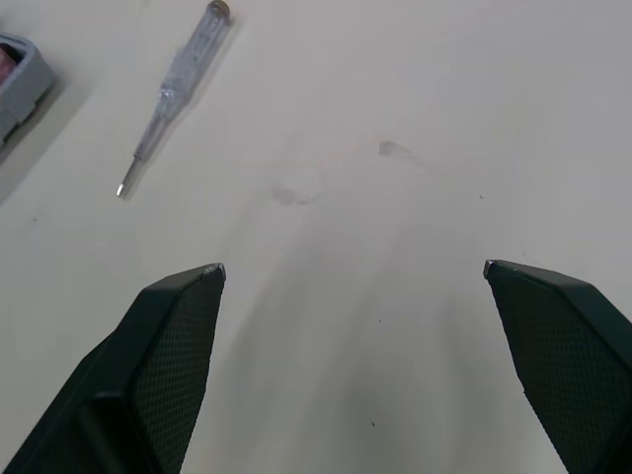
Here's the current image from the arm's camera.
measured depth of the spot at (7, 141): 21.3 cm
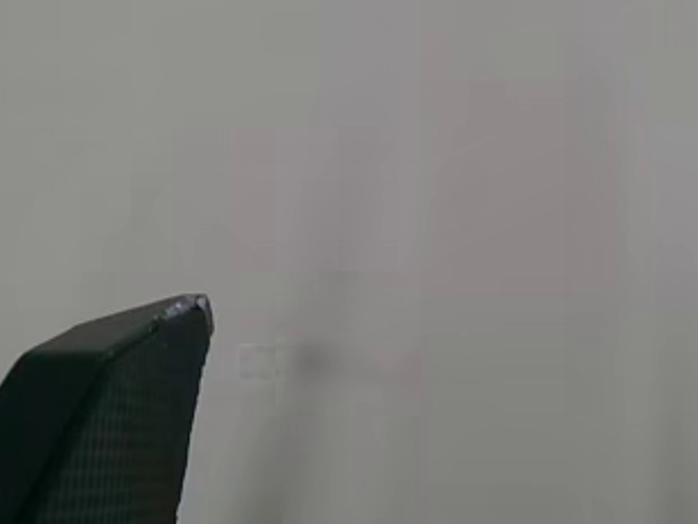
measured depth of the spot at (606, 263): 20.4 cm
